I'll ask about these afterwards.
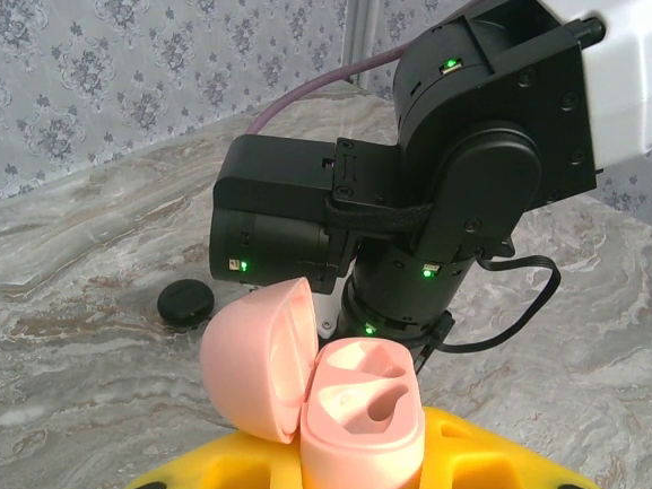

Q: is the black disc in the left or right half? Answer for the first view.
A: left
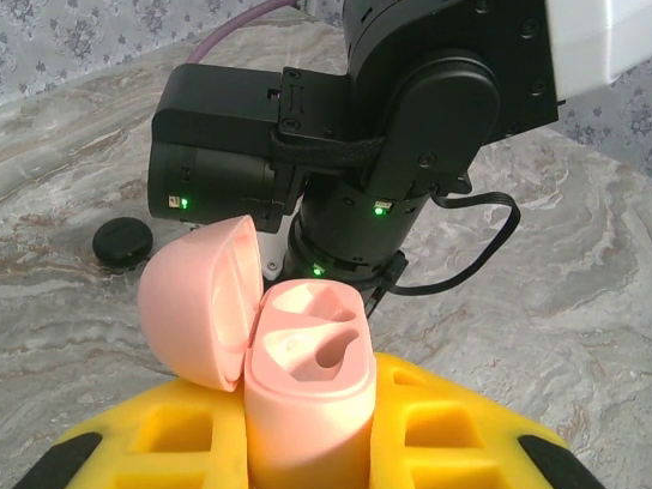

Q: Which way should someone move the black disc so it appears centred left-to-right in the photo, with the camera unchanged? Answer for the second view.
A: right
